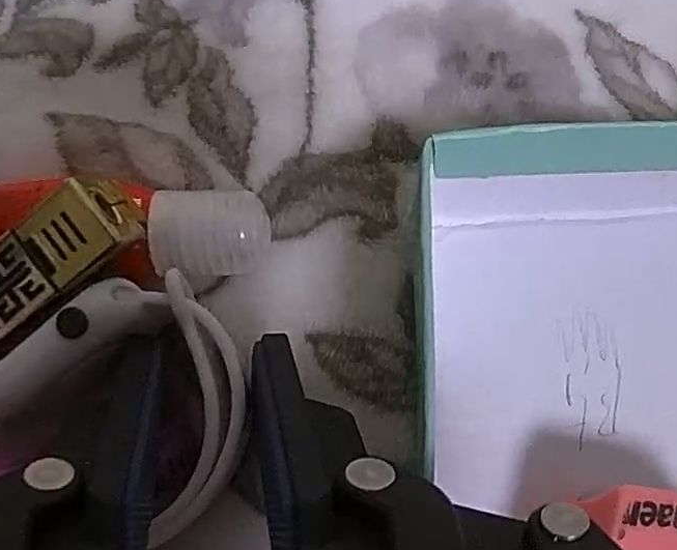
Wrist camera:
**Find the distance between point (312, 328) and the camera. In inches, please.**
Maybe 5.3 inches.

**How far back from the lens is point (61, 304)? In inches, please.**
Looks like 4.2 inches.

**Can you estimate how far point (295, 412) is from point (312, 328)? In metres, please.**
roughly 0.043 metres

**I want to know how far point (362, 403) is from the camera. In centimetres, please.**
About 13.0 centimetres from the camera.

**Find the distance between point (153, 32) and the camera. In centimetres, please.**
It's about 16.5 centimetres away.

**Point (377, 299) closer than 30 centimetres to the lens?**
yep

